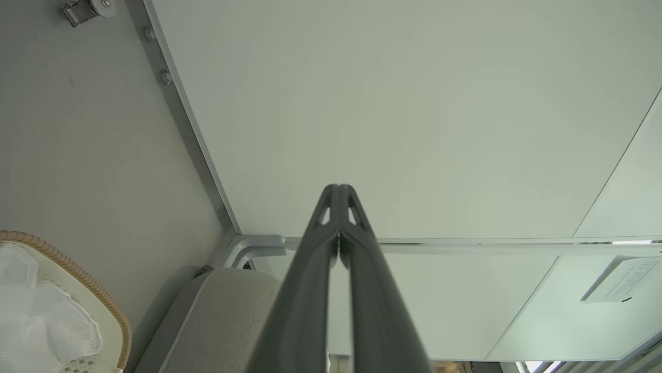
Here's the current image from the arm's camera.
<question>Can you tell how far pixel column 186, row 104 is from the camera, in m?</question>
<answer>0.642 meters</answer>
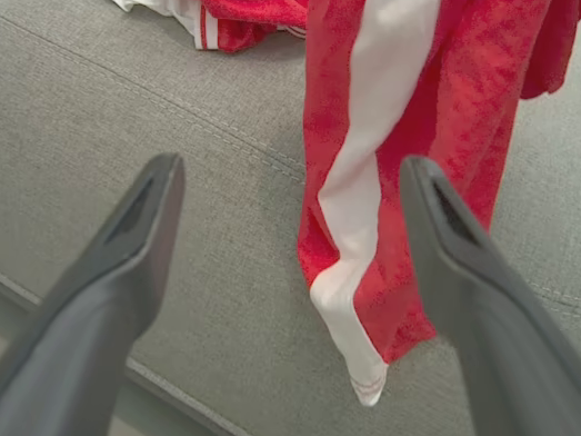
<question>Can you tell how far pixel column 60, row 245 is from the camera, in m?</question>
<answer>0.389 meters</answer>
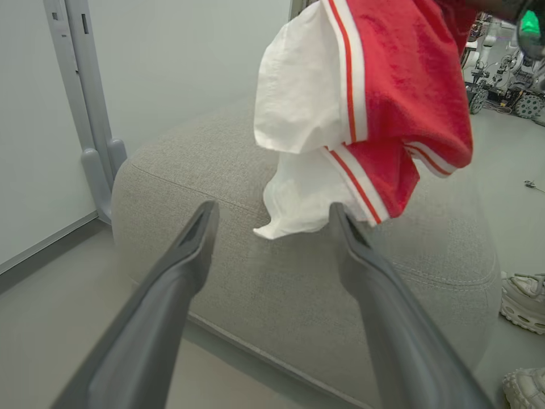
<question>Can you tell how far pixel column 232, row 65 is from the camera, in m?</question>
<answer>0.986 meters</answer>
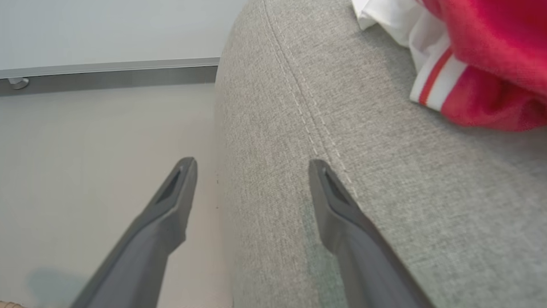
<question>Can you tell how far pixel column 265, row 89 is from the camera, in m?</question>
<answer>0.183 meters</answer>
